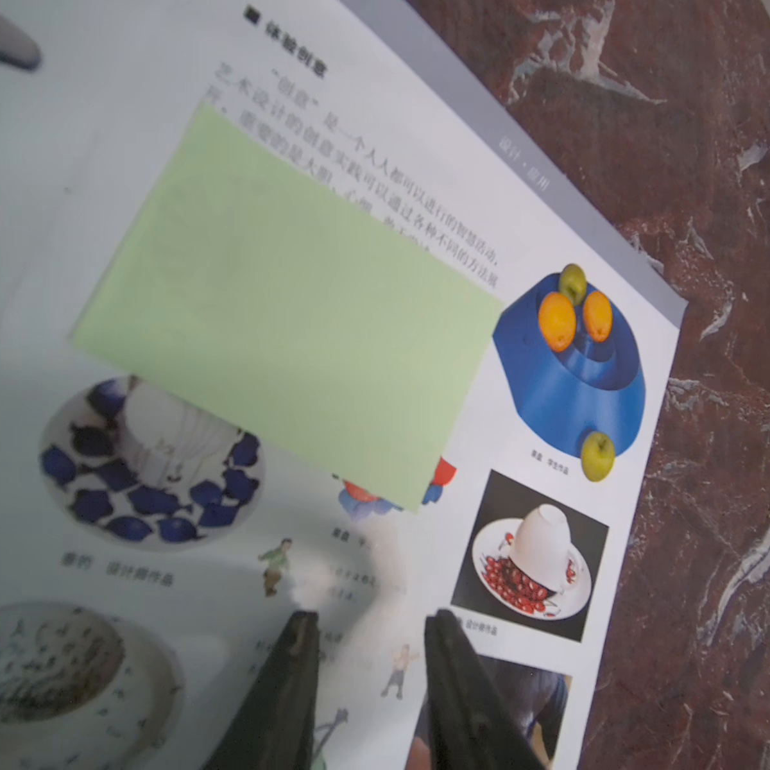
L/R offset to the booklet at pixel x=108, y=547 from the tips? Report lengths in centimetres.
Left: 4.9 centimetres
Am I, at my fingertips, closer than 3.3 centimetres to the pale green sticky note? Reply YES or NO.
NO
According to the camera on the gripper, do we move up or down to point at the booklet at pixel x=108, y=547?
Up
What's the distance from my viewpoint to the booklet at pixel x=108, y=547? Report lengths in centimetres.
8.0 centimetres
